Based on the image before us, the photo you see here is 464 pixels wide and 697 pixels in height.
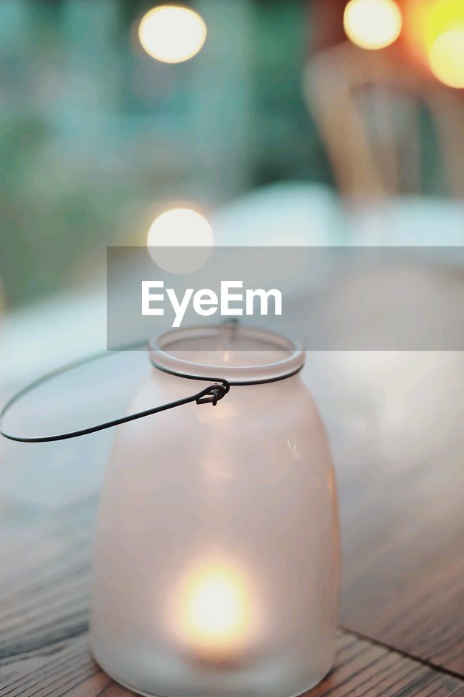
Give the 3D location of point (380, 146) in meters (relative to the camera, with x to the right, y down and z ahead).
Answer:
(0.37, -0.50, 2.37)

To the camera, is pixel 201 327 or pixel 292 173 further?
pixel 292 173

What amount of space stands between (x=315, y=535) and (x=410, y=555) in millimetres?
174

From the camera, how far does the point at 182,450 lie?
16.0 inches

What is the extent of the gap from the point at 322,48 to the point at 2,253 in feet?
4.34

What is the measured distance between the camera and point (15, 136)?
2548mm

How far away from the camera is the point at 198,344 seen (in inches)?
18.3

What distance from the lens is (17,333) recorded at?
250 cm

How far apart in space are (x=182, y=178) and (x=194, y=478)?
2.70 meters

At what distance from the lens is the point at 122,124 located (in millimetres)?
2848

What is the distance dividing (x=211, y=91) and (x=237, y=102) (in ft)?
0.40

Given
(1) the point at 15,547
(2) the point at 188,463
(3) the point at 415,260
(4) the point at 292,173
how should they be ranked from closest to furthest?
(2) the point at 188,463, (1) the point at 15,547, (3) the point at 415,260, (4) the point at 292,173

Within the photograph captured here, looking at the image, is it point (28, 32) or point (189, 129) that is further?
point (189, 129)

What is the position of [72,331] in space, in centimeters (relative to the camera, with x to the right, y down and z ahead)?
(-43, -5, 260)

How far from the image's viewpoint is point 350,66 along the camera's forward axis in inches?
82.8

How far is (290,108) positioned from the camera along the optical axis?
123 inches

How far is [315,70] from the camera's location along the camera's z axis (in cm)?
222

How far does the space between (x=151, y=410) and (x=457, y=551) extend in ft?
0.91

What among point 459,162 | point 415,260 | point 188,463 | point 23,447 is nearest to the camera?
point 188,463

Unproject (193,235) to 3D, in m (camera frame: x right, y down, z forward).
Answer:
(-0.10, -0.29, 2.44)

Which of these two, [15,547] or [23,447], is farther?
[23,447]

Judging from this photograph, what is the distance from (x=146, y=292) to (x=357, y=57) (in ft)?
4.30

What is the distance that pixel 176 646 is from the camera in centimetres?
41
